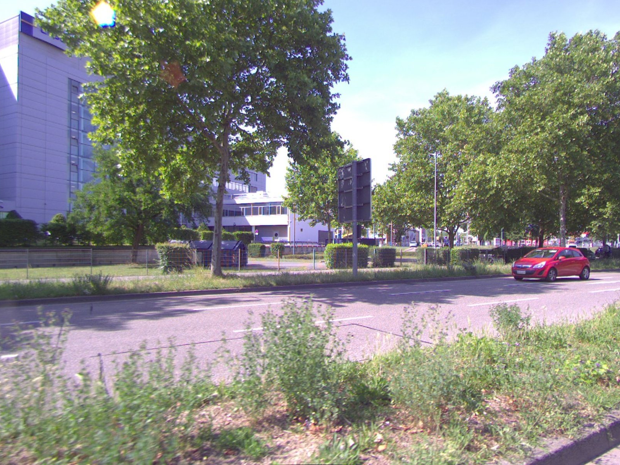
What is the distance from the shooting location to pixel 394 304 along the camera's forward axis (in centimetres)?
911

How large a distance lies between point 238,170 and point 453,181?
71.9 feet

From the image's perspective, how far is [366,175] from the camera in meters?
16.8

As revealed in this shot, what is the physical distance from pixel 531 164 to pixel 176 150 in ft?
69.0

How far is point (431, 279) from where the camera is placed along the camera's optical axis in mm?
16330

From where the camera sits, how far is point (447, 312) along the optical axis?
7928mm

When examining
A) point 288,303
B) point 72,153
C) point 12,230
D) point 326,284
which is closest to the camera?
point 288,303

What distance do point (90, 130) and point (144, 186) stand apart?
1215 centimetres

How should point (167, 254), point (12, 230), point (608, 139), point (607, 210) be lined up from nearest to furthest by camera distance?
1. point (167, 254)
2. point (608, 139)
3. point (12, 230)
4. point (607, 210)

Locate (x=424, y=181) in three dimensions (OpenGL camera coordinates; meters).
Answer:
(11.21, 4.84, -37.20)

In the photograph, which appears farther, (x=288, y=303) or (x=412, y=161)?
(x=412, y=161)

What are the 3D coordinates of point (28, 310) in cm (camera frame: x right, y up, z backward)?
(-622, -166, -853)

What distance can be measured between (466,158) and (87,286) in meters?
26.3

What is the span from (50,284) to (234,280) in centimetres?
523

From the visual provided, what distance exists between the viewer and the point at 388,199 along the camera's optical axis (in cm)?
3588

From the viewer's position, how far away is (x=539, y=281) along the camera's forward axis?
14.7m

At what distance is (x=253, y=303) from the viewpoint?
943 cm

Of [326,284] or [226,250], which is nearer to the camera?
[326,284]

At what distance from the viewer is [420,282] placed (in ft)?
49.5

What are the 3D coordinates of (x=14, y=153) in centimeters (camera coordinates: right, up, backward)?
(-3725, 957, -4896)

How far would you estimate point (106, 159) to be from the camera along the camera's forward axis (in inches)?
1023

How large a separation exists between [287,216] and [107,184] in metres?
47.6

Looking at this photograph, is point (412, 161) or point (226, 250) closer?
point (226, 250)
